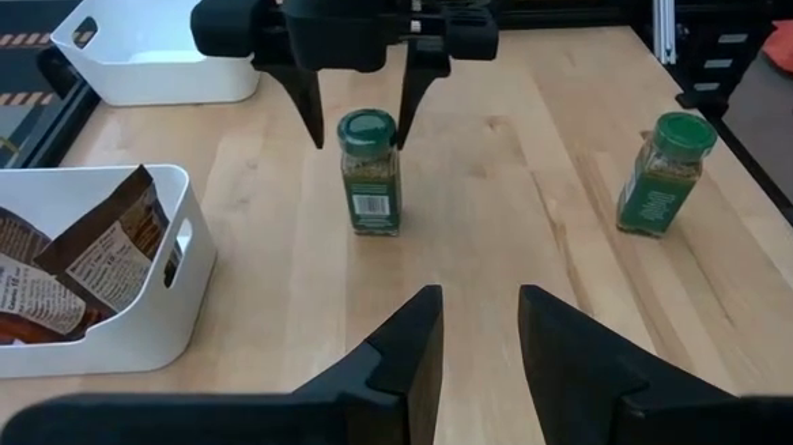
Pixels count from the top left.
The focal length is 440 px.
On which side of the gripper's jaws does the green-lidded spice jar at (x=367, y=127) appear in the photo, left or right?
Left.
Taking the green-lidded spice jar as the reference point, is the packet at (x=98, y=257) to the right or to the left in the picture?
Left.
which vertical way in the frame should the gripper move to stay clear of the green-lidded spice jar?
Down.
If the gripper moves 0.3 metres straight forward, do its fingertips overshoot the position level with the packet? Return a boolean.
True
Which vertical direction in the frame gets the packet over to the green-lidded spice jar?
Up.
